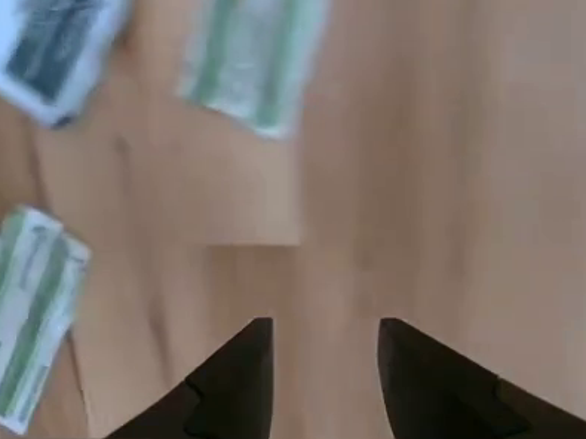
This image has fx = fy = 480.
What distance along the pointing axis separates the jaws from the green-white strip packet at 25,313?
=> 63 mm
Before grasping the white packet at 25,36, should you move the gripper right?
=> no
Should the hand be moved left or right to match up with the green-white strip packet at 25,313?
=> left
Gripper-frame vertical error to the white packet at 25,36?
=> up 67 mm
Determine the axial distance between the fingertips and the white packet at 25,36.
=> 68 mm
